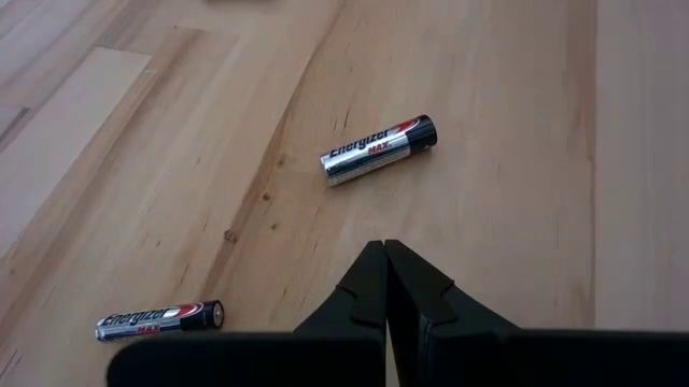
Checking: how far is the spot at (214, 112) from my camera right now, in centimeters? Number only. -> 17.5
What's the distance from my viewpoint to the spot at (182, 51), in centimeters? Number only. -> 19.9
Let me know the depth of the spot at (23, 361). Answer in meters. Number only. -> 0.129
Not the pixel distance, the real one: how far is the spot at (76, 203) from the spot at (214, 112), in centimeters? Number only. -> 7.5
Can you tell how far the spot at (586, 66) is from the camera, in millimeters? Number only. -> 167
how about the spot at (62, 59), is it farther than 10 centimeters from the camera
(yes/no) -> Yes.
